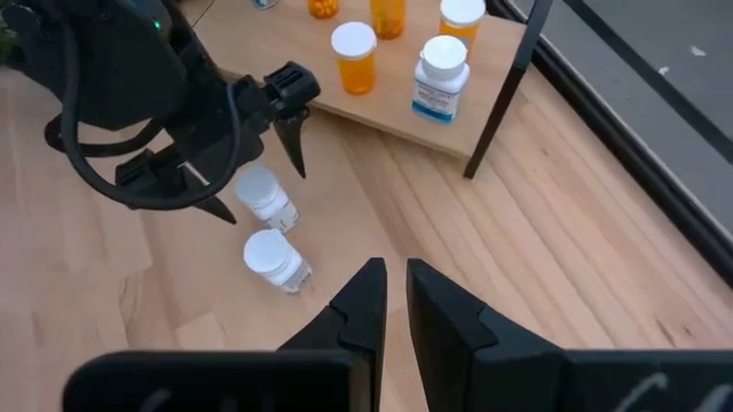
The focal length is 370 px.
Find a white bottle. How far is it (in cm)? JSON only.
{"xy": [441, 69], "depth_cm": 33.2}
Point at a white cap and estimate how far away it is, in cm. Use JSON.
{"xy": [352, 38], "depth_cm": 37.3}
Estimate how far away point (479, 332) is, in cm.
6.4
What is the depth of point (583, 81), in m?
0.449
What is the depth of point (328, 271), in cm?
40.0
